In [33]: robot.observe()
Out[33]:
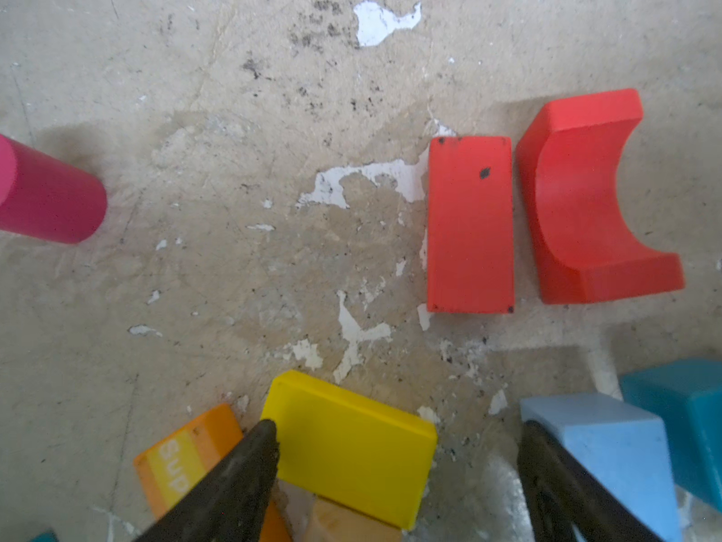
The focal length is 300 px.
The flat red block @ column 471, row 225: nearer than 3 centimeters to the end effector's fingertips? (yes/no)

No.

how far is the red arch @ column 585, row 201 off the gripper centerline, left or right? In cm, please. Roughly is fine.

The lateral move that lines the hand up with the red arch @ column 585, row 201 is 7 centimeters right.

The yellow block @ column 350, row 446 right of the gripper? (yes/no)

No.

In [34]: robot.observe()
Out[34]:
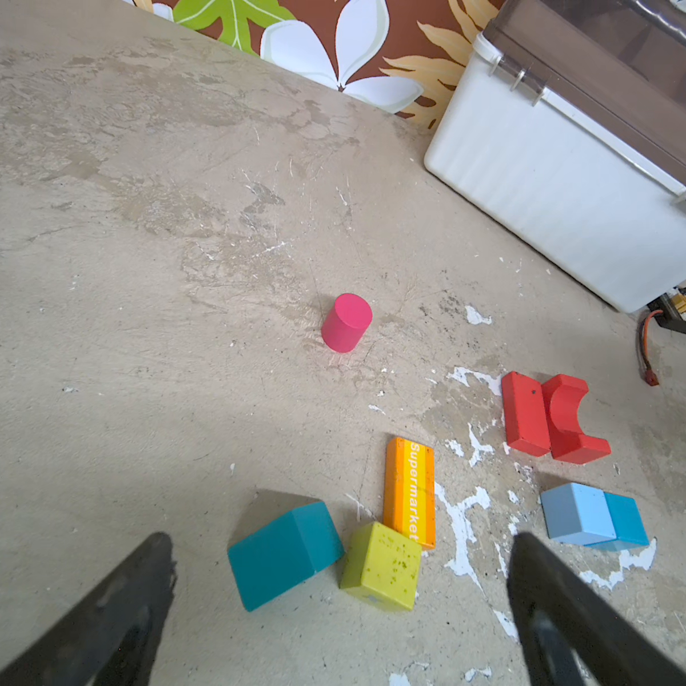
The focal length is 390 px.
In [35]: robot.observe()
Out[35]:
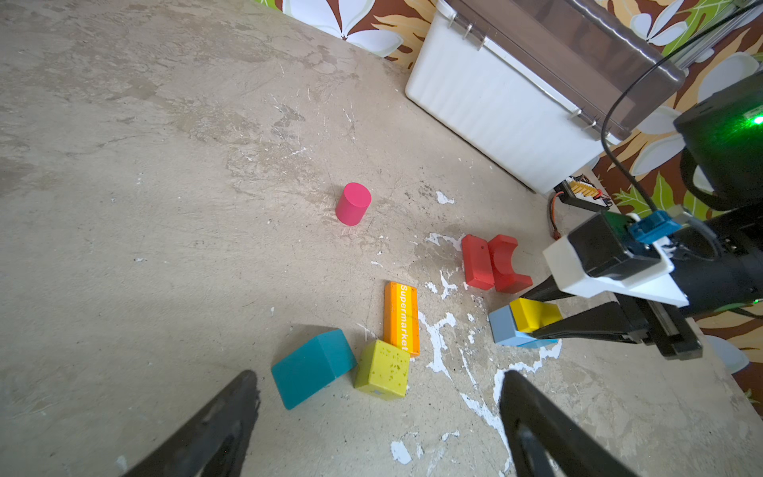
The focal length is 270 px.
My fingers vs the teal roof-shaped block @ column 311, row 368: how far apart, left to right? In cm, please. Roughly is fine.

Measured left/right from the fingertips, the teal roof-shaped block @ column 311, row 368 sits 4 centimeters left.

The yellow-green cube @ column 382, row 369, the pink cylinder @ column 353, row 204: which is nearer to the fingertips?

When the yellow-green cube @ column 382, row 369 and the pink cylinder @ column 353, row 204 are compared by distance to the fingertips, the closer is the yellow-green cube.

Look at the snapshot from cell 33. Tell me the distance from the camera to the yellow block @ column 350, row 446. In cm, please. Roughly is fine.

The yellow block @ column 350, row 446 appears at a camera distance of 10 centimeters.

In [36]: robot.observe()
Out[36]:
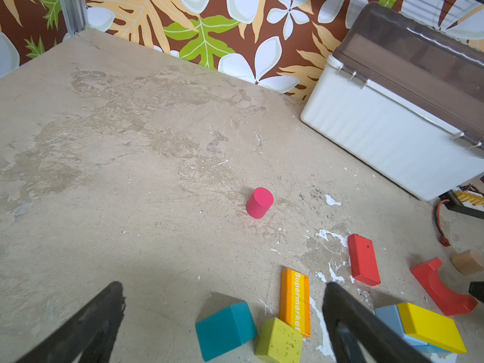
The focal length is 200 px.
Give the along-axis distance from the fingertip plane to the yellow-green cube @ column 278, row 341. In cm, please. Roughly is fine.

The remaining forward travel before the fingers are even with the yellow-green cube @ column 278, row 341 is 4 centimeters.

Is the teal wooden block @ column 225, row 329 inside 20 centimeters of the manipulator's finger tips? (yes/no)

Yes.

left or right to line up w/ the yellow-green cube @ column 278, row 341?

The lateral correction needed for the yellow-green cube @ column 278, row 341 is to the right.

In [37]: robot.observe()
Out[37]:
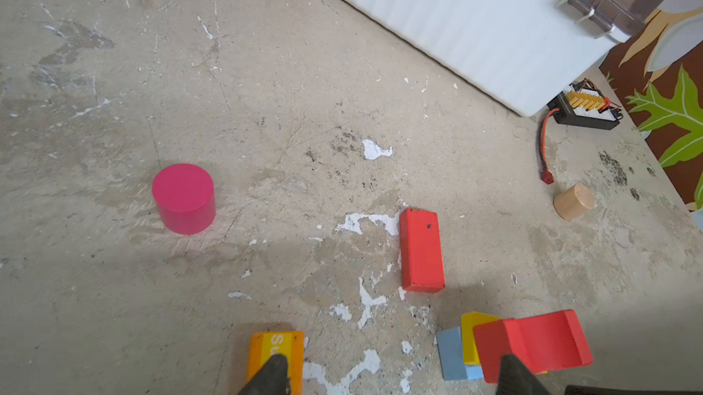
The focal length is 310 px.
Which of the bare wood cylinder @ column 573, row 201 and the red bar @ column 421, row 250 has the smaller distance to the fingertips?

The jaws are nearer to one of the bare wood cylinder @ column 573, row 201 and the red bar @ column 421, row 250, namely the red bar.

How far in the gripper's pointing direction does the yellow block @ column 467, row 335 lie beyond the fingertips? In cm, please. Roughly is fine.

The yellow block @ column 467, row 335 lies ahead of the gripper tips, along the gripper axis, by 8 centimeters.

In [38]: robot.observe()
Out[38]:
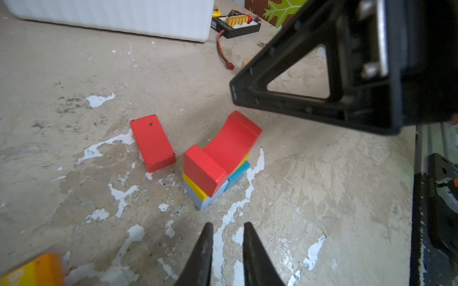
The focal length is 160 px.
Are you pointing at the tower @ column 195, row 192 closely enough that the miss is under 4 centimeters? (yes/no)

Yes.

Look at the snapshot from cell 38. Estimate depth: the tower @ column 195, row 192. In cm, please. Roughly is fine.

The tower @ column 195, row 192 is at a depth of 13 centimeters.

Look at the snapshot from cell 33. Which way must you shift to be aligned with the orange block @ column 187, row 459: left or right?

To center on the orange block @ column 187, row 459, the arm must translate left.

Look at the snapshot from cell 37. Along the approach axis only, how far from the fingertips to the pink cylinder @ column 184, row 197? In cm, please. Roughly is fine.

The pink cylinder @ column 184, row 197 lies ahead of the gripper tips, along the gripper axis, by 10 centimeters.

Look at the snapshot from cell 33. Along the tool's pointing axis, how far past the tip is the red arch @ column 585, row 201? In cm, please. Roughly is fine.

The axial distance from the jaws to the red arch @ column 585, row 201 is 5 centimeters.

